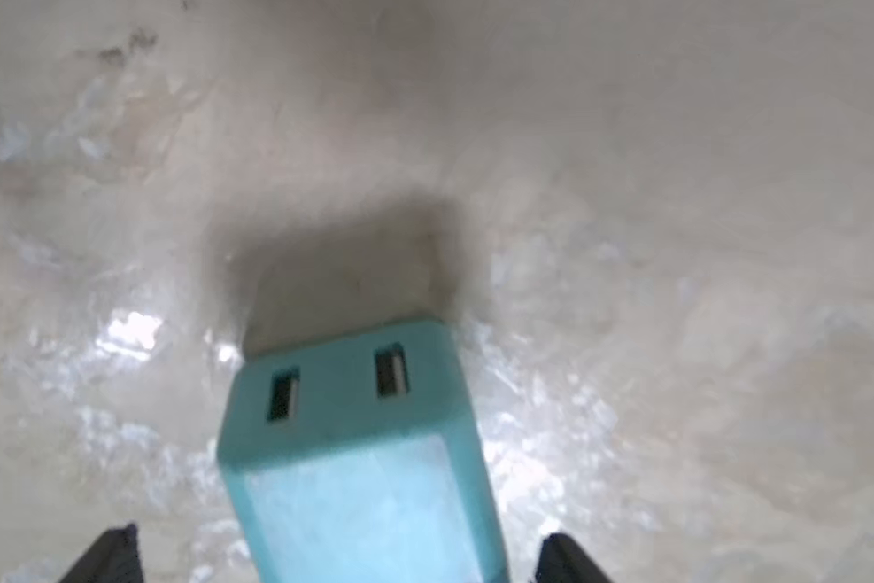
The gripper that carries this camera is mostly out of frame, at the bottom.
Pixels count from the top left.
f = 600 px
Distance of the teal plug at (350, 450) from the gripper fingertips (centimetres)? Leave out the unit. 2.2
